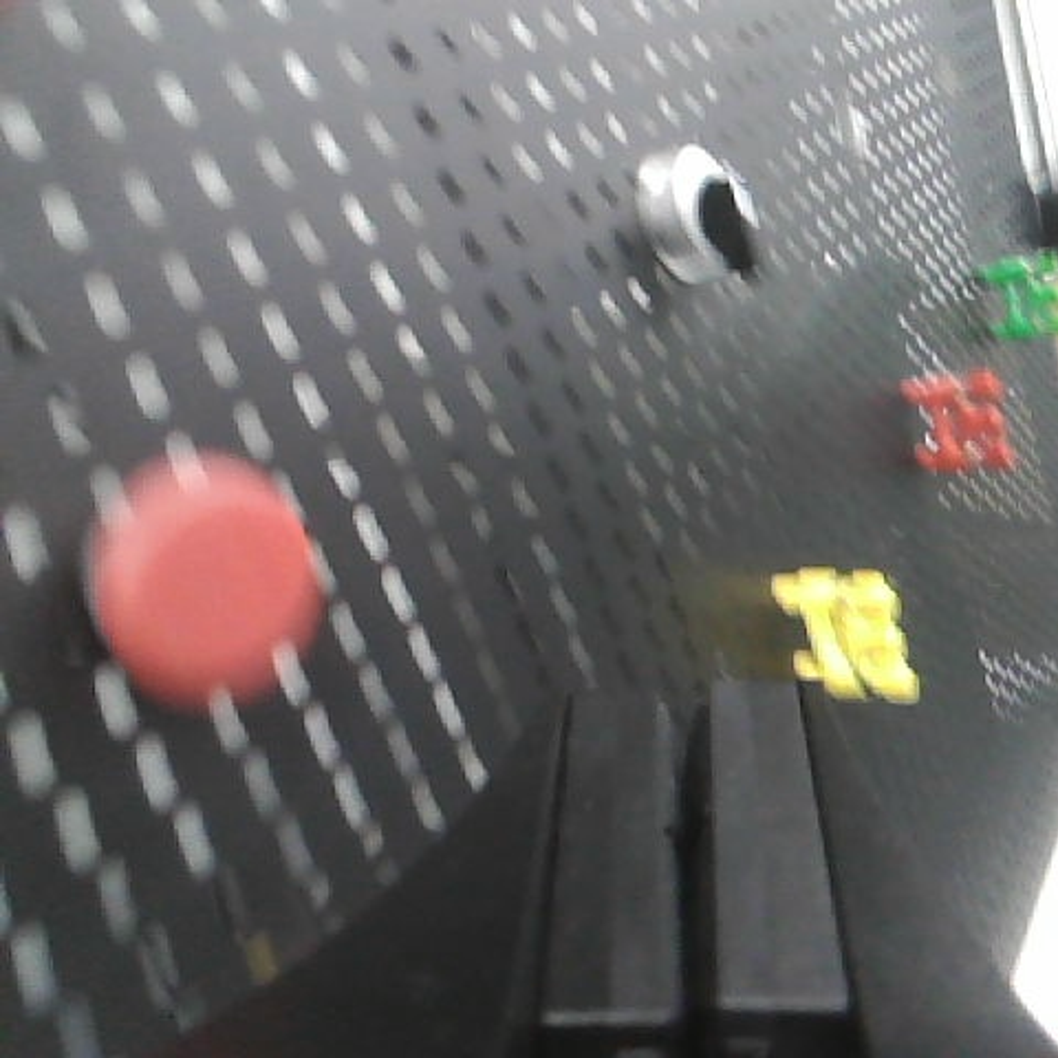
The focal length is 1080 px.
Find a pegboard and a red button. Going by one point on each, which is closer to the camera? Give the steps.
Pegboard: at (320, 241), depth ≈ 22.8 cm
Red button: at (203, 571), depth ≈ 18.4 cm
Compare the depths: 18.4 < 22.8
Closer to the camera: red button
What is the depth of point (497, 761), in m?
0.265
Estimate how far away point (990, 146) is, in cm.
64.8
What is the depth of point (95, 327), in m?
0.188
